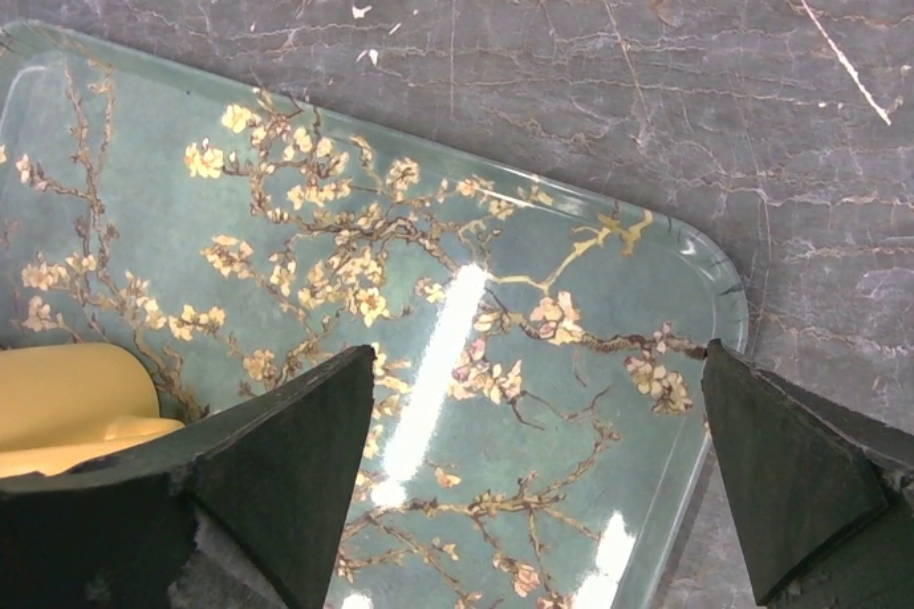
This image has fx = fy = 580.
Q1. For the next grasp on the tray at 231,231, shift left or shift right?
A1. left

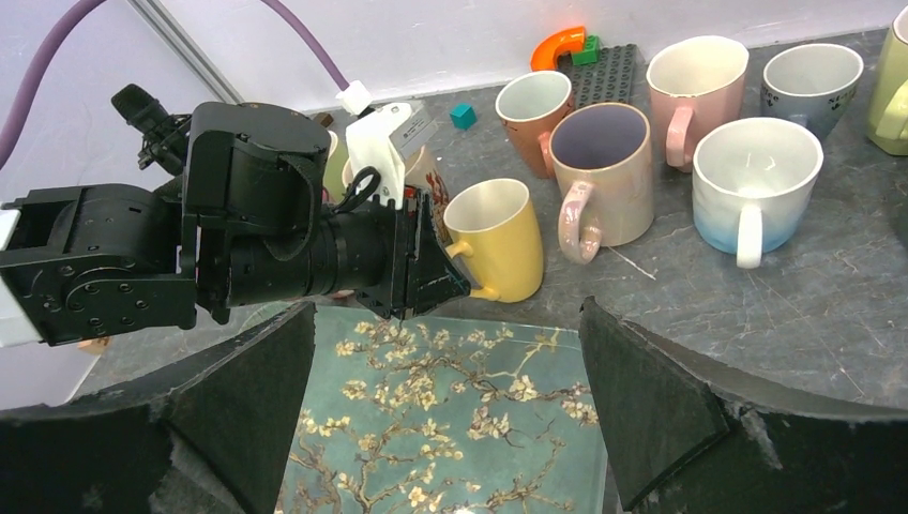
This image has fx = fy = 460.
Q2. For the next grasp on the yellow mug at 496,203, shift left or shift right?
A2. right

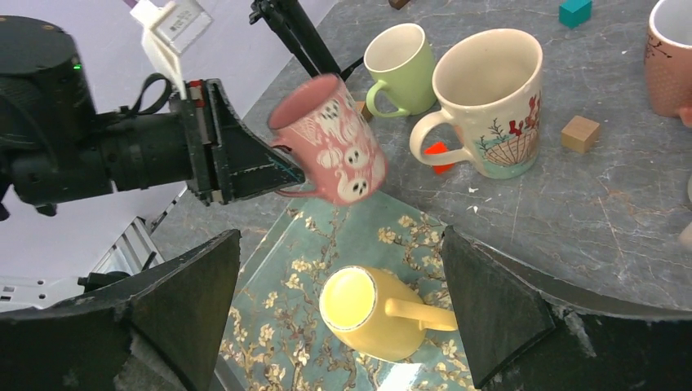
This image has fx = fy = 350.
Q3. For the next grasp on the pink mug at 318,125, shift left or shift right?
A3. left

